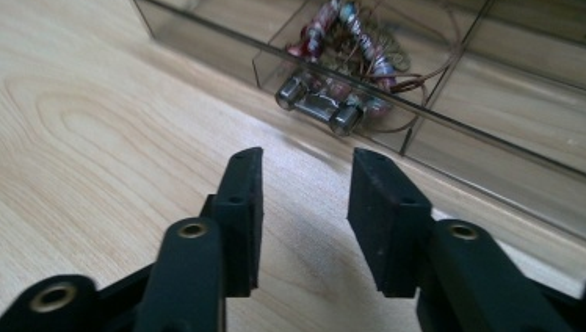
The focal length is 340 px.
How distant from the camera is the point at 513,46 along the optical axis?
162 millimetres

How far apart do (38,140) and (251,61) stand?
10.8 cm

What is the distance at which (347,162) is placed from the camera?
0.139m

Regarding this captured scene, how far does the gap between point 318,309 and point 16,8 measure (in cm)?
26.4

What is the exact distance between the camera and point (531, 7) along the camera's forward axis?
173mm

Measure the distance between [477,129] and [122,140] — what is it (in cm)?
15.0

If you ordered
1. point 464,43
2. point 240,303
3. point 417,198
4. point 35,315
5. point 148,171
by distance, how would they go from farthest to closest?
1. point 464,43
2. point 148,171
3. point 240,303
4. point 417,198
5. point 35,315

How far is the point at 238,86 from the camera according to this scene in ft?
0.536

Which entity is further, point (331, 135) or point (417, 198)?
point (331, 135)

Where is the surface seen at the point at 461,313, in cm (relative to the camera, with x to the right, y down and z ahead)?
(2.7, 2.4, 5.6)

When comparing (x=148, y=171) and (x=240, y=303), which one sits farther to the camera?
(x=148, y=171)

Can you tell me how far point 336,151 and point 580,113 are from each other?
10.0cm

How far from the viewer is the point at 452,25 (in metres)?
0.172

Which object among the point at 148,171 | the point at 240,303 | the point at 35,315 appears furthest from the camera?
the point at 148,171

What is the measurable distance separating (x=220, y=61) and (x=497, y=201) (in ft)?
0.445

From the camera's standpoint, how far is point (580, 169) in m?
0.131

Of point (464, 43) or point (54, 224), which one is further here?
point (464, 43)

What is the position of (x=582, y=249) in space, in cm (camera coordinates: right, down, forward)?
(9.5, 2.8, 11.6)

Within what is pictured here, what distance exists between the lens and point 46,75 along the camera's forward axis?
0.588 ft

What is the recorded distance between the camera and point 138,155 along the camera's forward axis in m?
0.147

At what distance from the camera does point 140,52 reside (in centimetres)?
18.2

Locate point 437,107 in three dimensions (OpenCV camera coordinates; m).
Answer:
(0.062, -0.025, 0.148)

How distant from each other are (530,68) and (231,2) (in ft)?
0.517
